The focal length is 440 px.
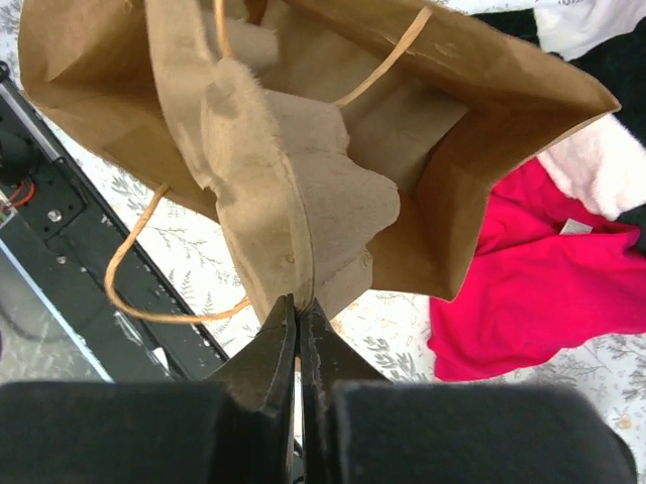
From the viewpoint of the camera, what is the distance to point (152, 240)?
0.52 m

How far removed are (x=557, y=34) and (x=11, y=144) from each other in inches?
24.14

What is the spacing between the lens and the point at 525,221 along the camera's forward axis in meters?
0.49

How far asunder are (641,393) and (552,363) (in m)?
0.10

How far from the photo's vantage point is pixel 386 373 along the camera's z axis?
513 millimetres

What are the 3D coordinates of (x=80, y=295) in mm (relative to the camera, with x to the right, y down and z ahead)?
(-295, 65, 511)

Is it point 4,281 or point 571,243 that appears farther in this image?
point 4,281

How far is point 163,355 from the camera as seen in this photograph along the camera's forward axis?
0.51 m

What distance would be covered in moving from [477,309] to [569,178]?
0.548ft

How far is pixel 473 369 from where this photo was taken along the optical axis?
1.592 feet

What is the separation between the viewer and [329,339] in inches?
3.90

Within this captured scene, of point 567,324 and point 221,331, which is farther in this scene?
point 221,331

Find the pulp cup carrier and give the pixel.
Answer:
[303, 212]

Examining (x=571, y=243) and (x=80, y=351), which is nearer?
(x=571, y=243)

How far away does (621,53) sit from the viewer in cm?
38.6

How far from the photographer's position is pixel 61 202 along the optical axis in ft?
1.67

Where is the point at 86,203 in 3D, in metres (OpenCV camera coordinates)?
(-0.287, -0.047, 0.513)

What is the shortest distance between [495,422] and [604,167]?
46.6 cm
